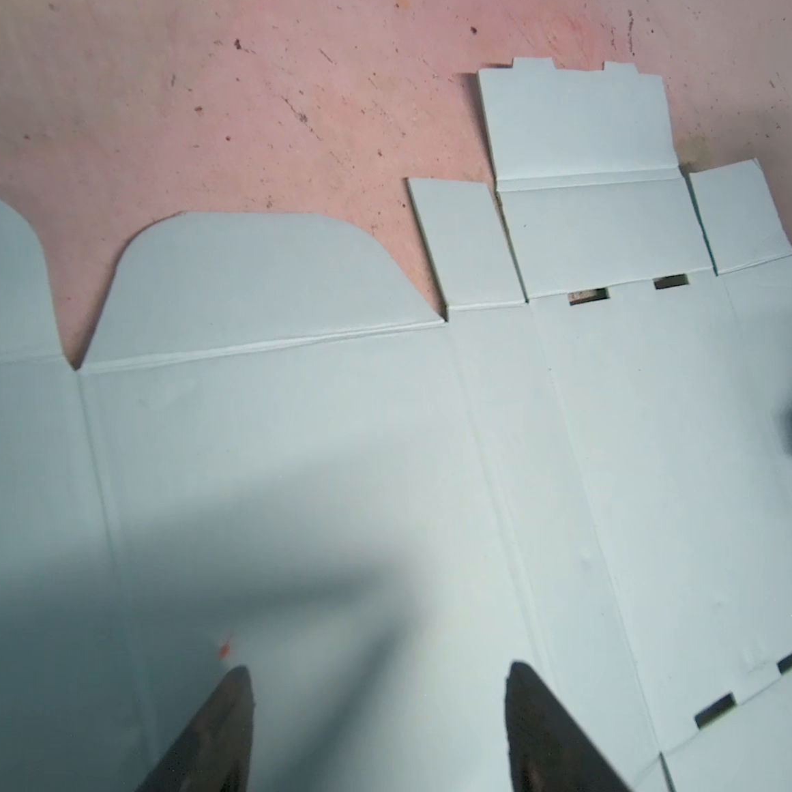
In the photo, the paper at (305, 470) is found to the left of the gripper.
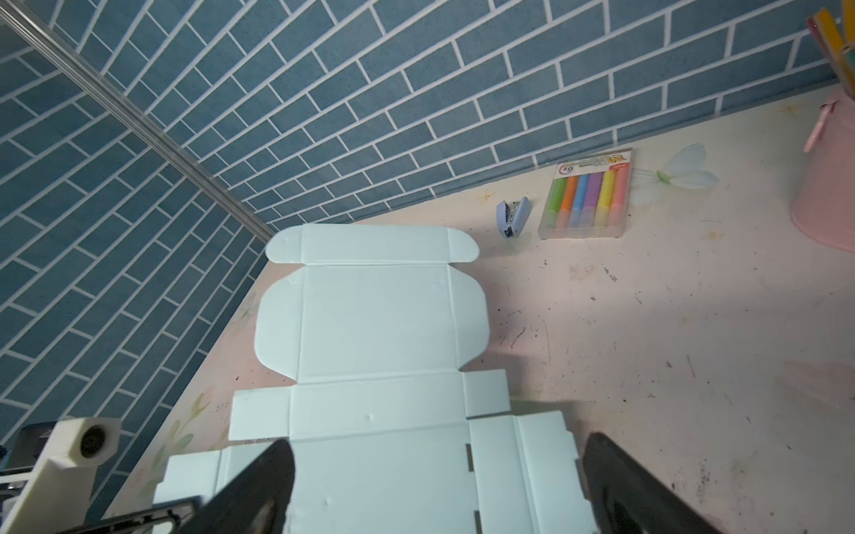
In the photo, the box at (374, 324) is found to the left of the gripper.
